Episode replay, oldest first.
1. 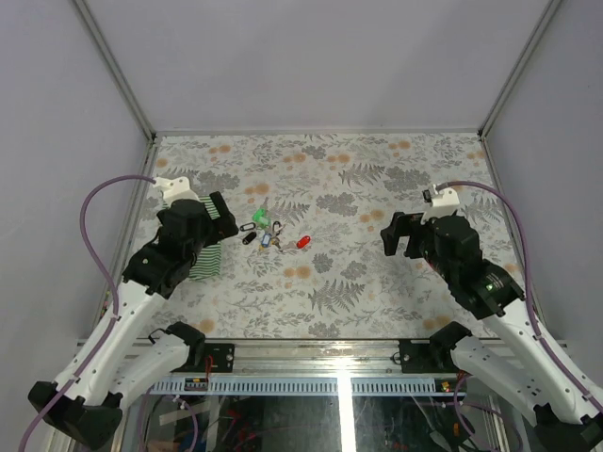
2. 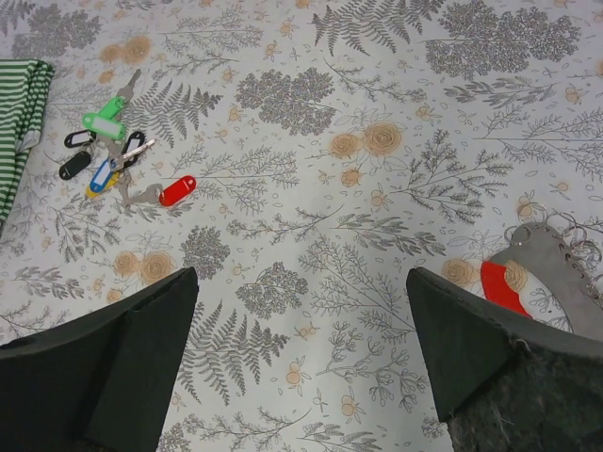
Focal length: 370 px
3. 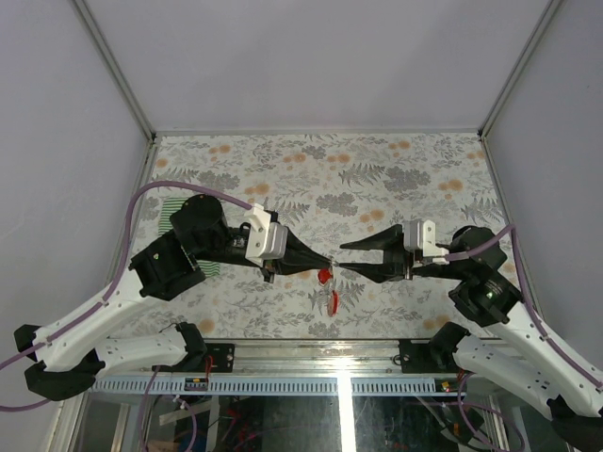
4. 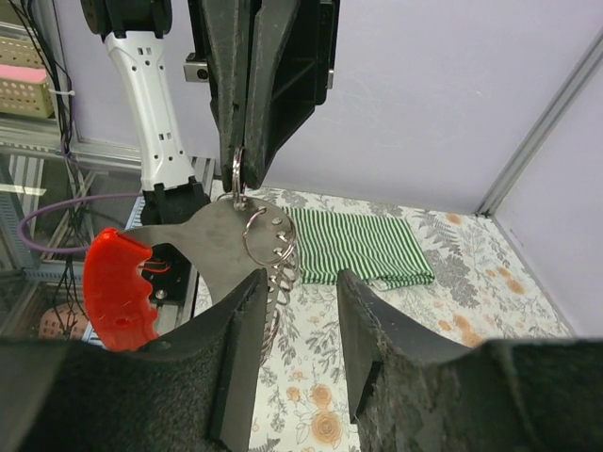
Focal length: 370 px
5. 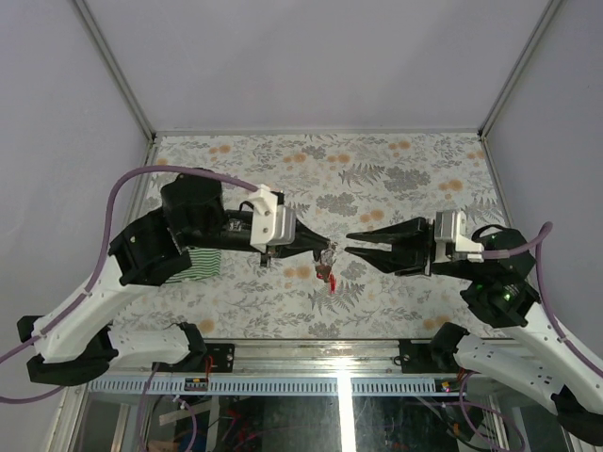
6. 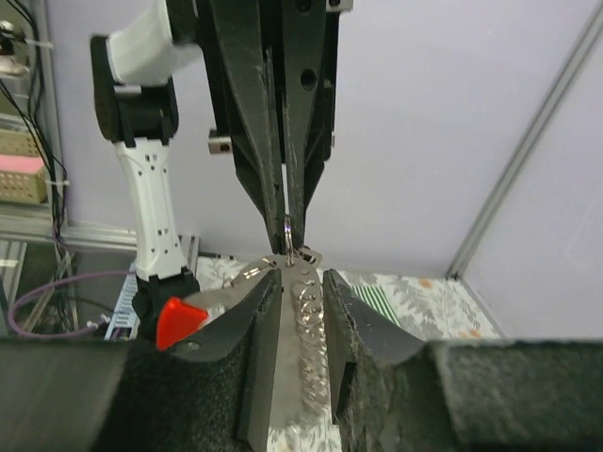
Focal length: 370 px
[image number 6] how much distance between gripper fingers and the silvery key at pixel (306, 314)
~3.0 centimetres
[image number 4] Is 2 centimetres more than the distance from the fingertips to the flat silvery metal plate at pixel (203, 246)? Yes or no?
no
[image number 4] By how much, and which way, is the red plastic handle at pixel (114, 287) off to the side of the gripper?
left: 7.7 centimetres
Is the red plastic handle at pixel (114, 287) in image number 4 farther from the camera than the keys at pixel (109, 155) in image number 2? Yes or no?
no
